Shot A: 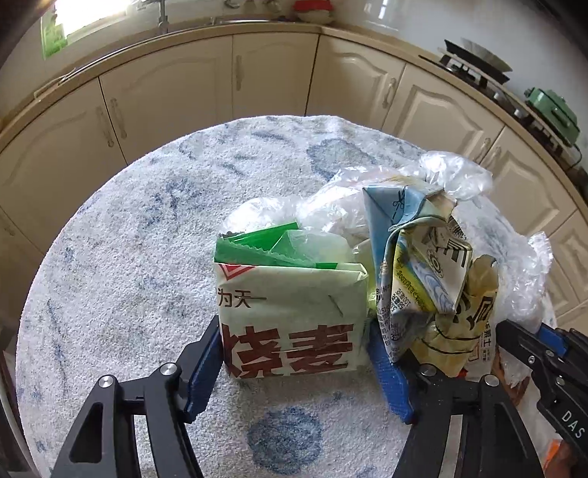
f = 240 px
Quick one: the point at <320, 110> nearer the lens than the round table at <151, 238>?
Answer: Nope.
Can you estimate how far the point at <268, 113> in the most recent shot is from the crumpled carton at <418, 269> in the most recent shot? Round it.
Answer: 101cm.
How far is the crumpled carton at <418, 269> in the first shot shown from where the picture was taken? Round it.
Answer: 8cm.
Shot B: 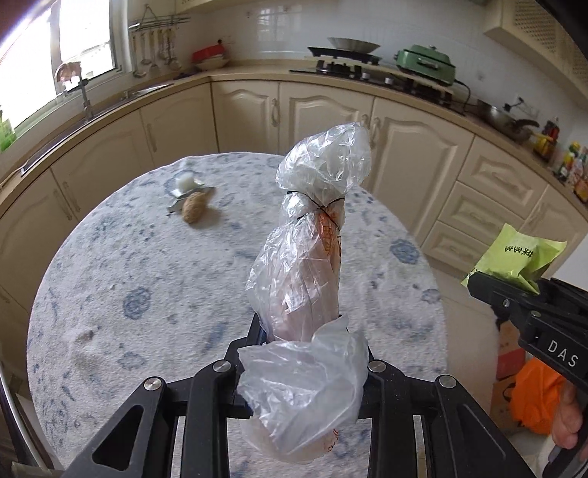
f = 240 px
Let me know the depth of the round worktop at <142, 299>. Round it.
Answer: 24cm.
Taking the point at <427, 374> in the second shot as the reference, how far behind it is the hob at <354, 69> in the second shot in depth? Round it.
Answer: 72cm.
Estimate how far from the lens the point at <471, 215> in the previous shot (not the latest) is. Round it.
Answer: 20cm.
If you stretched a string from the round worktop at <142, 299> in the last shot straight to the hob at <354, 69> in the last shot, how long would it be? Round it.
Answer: 119cm.
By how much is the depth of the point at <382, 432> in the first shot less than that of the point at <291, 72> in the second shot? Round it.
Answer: 80cm.
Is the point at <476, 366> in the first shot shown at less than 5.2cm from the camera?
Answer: Nope.
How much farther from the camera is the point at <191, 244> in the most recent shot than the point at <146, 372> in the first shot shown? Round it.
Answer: 20cm.
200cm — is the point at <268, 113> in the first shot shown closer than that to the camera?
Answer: Yep.
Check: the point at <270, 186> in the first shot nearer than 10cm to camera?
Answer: Nope.
